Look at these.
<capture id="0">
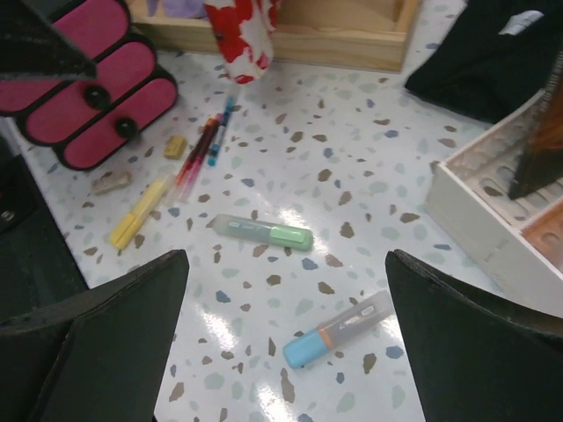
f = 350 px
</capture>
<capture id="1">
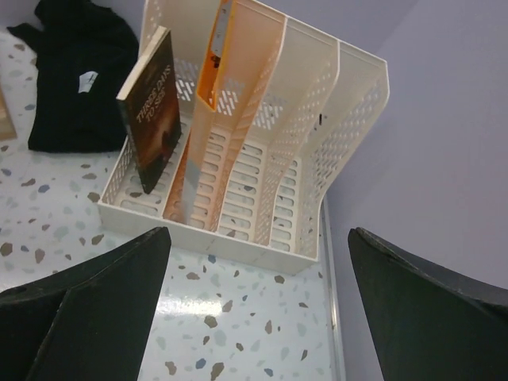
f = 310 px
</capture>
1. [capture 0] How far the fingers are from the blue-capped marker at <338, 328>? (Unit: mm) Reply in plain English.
The blue-capped marker at <338, 328> is located 210 mm from the end effector's fingertips.
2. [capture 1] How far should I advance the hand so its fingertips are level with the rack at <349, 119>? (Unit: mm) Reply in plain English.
The approach-axis offset between the TCP and the rack at <349, 119> is 351 mm.
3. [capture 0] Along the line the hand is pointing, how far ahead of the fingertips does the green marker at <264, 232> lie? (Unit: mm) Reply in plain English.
The forward offset of the green marker at <264, 232> from the gripper's fingertips along the gripper's axis is 157 mm.
